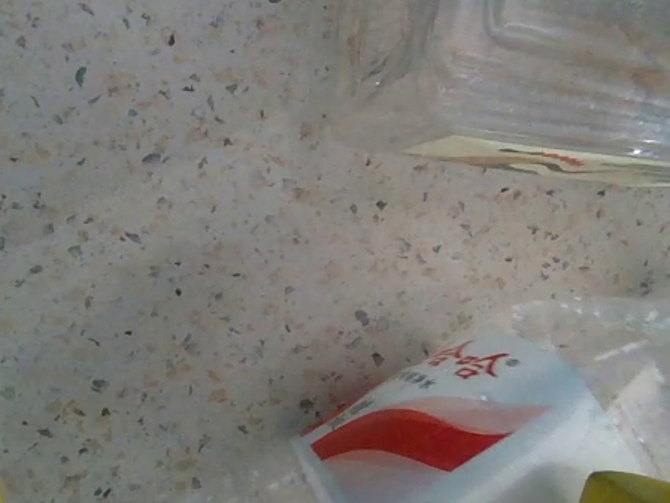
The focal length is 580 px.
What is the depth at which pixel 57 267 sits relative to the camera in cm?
13.3

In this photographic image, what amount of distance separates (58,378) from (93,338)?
1.3cm

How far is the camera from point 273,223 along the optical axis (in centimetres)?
14.8

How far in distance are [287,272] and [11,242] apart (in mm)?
67

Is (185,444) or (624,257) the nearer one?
(185,444)

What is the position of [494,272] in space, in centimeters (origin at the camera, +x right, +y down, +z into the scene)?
(4.3, 0.6, 16.3)

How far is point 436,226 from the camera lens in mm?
159

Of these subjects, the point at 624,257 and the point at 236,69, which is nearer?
the point at 236,69

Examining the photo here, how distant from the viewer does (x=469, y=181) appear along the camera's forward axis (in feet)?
0.53

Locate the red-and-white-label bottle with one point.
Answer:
(458, 438)

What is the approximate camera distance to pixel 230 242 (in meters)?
0.14

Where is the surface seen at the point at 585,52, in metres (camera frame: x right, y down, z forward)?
(0.070, -0.056, 0.174)

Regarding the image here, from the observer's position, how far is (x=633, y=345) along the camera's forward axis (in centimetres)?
17.3

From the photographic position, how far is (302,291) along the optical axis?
0.488ft

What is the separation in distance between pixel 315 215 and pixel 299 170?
12 millimetres

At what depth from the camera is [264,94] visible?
148mm

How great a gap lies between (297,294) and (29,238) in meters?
0.07

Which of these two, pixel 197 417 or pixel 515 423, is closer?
pixel 515 423
